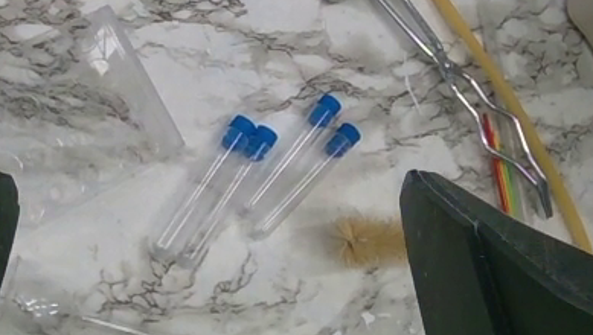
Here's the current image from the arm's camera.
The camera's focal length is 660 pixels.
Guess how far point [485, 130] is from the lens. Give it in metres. That's 0.424 metres.
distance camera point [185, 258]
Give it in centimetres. It's 33.1 centimetres away.
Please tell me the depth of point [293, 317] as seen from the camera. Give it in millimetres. Approximately 352 millimetres.
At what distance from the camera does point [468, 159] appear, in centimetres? 41.6 centimetres.
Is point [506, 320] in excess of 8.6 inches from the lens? no
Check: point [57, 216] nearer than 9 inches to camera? no
